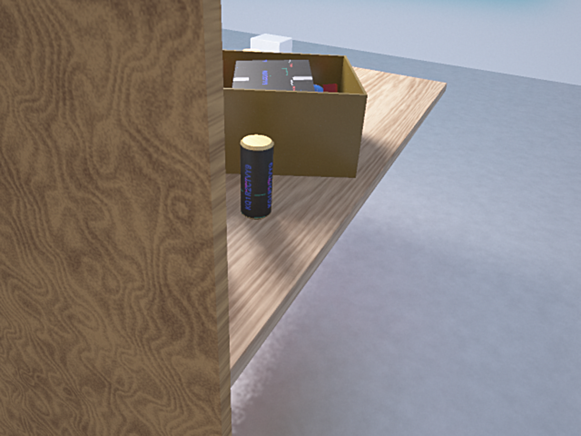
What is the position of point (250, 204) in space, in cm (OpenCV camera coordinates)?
(-6.7, -2.2, 76.3)

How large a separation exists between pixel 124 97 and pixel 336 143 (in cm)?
58.7

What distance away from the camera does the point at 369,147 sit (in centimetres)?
106.6

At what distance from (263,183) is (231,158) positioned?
0.182 meters

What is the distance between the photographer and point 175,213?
380 mm

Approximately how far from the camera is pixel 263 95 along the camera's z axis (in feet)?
2.743

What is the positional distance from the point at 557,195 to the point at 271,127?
2.219 m

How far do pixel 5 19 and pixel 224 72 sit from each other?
766 mm

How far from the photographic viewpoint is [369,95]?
55.08 inches

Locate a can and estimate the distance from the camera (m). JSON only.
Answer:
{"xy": [256, 176], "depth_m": 0.733}

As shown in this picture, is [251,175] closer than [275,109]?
Yes

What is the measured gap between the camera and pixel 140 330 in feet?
1.610

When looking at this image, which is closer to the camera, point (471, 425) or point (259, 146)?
point (259, 146)

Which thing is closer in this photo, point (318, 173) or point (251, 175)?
point (251, 175)

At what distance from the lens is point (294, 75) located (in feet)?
3.139

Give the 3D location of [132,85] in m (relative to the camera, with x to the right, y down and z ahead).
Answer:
(-0.116, -0.096, 0.337)

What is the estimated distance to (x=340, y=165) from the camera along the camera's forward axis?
0.916 m

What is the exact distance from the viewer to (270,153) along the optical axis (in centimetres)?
72.5
